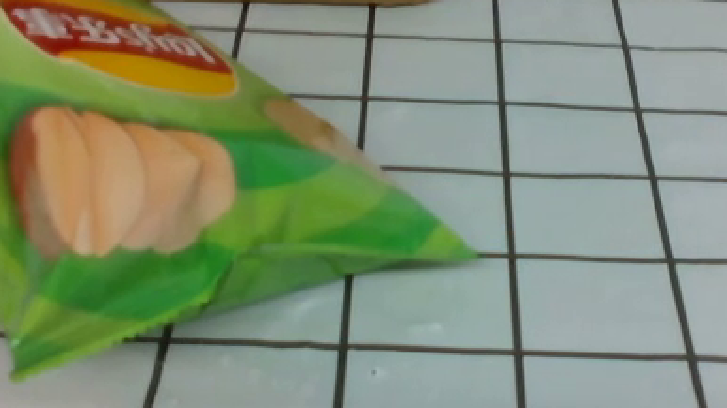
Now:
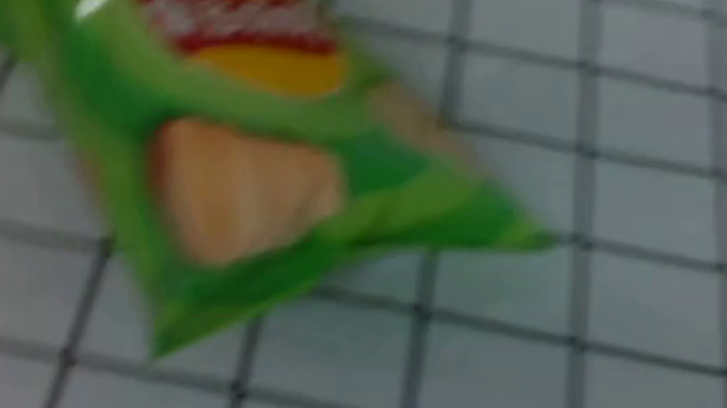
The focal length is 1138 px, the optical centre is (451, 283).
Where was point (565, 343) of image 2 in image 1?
[509, 353]
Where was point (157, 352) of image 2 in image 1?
[18, 367]
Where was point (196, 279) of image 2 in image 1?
[65, 276]
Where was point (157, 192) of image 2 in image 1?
[14, 206]
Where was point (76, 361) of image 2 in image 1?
out of view
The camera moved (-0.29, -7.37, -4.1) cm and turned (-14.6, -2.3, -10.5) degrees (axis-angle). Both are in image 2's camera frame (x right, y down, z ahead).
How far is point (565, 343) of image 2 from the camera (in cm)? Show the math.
In image 1: (509, 353)
Lens distortion: small
With the camera's turn undone = (509, 353) rotated by (14.6, 2.3, 10.5) degrees = (569, 76)
Parallax in y = 76 - 343 = -267 px
Pixels from centre = 76 - 283 = -207 px
Depth = (focal length × move down - pixels from centre × move ahead) / parallax = (1138 × (-7.37) - (-207) × (-4.1)) / (-267) = (-8387.06 - 848.7) / (-267) = -9235.76 / (-267) = 34.6 cm
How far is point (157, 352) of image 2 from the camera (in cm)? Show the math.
In image 1: (18, 367)
Lens distortion: small
With the camera's turn undone = (18, 367) rotated by (14.6, 2.3, 10.5) degrees = (79, -1)
Parallax in y = -1 - 352 = -353 px
Pixels from centre = -1 - 283 = -284 px
Depth = (focal length × move down - pixels from centre × move ahead) / parallax = (1138 × (-7.37) - (-284) × (-4.1)) / (-353) = (-8387.06 - 1164.4) / (-353) = -9551.46 / (-353) = 27.1 cm
